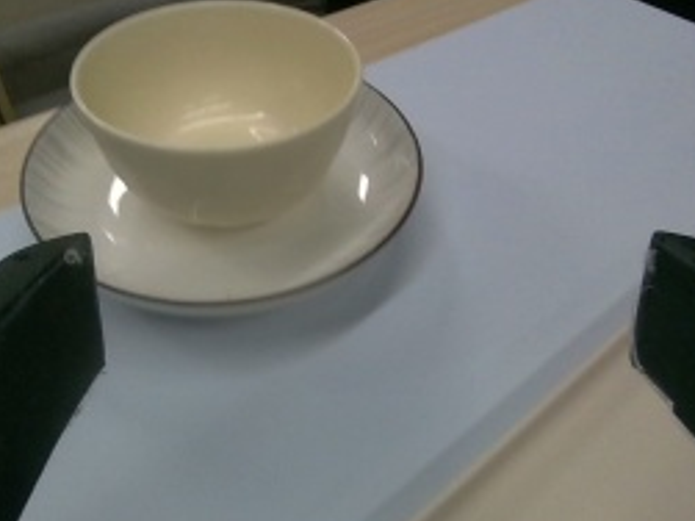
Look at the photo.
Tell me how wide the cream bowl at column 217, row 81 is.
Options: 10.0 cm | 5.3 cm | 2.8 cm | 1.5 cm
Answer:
10.0 cm
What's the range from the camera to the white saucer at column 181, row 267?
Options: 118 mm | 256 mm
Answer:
256 mm
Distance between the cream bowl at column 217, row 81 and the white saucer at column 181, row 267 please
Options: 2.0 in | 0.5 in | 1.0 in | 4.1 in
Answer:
4.1 in
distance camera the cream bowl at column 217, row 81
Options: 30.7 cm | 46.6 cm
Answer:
30.7 cm
